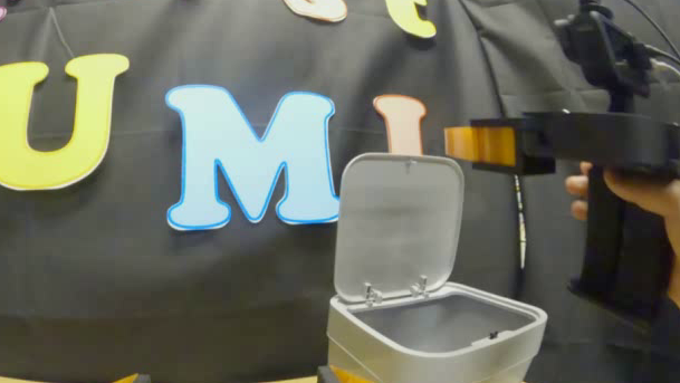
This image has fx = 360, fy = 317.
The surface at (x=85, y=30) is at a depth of 553 mm.
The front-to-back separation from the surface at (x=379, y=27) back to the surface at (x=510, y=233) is 153 mm.
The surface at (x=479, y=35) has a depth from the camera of 1116 mm.
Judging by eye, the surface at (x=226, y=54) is 696 mm from the camera.
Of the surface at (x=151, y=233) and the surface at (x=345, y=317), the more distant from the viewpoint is the surface at (x=151, y=233).
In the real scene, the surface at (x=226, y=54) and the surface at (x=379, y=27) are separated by 450 mm, point to point.
